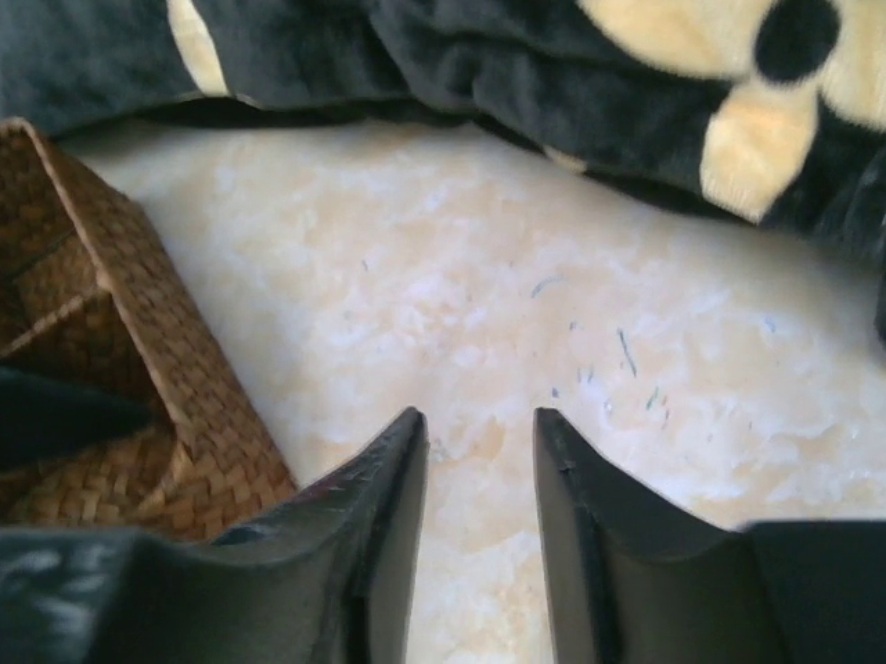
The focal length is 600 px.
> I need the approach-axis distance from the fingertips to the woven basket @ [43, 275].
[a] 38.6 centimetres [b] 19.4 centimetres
b
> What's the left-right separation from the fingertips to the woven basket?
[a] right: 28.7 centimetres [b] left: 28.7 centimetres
b
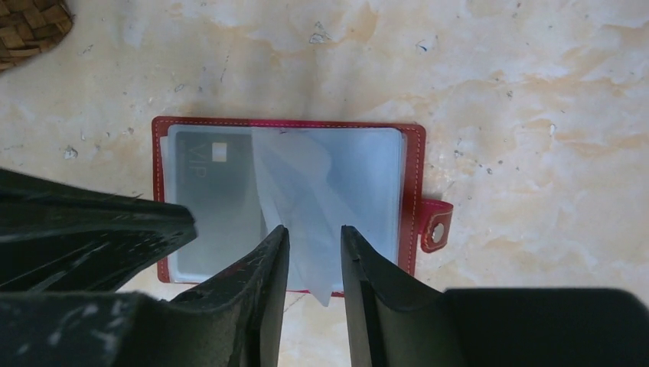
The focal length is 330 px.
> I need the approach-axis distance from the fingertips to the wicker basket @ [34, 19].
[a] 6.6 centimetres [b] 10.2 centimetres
b
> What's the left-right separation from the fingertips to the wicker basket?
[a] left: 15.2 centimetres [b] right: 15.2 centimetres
a
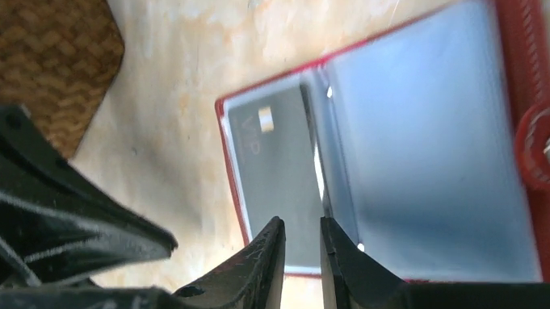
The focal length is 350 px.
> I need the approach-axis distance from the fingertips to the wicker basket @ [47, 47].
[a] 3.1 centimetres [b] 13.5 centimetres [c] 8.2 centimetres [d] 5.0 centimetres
b
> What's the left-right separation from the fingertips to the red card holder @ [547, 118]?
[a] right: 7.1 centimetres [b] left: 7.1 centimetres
a
